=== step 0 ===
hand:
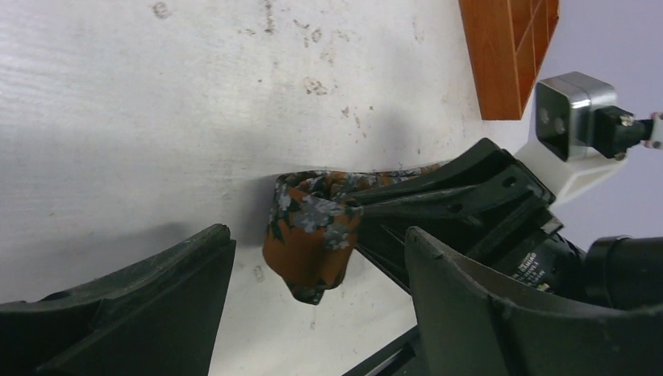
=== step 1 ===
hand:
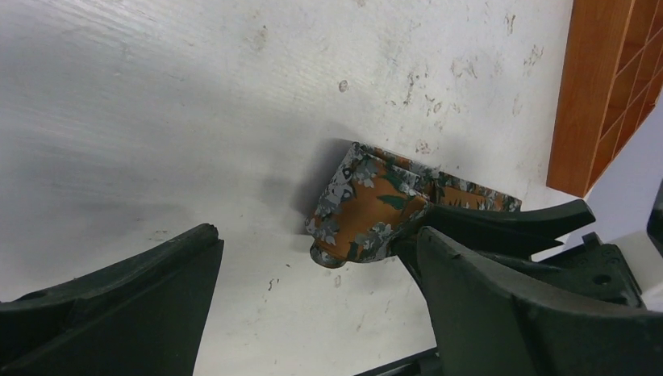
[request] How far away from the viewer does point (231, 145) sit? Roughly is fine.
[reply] 172 mm
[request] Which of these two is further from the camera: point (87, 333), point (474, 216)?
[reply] point (474, 216)
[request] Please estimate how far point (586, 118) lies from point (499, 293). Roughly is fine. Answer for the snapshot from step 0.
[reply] 156 mm
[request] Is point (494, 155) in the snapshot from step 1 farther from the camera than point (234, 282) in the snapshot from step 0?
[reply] yes
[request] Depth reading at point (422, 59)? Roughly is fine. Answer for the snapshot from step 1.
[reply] 240 mm
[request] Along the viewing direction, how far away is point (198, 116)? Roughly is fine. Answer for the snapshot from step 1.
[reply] 157 mm
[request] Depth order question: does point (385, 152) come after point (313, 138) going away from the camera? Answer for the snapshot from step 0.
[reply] yes
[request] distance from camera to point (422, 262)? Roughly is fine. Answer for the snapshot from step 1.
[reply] 141 mm
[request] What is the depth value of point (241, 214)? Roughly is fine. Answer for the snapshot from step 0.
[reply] 196 mm
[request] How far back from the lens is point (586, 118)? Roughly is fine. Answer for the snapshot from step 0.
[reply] 184 mm
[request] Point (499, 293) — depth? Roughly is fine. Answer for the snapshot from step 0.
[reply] 77 mm
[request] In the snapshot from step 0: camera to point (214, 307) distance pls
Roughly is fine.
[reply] 124 mm
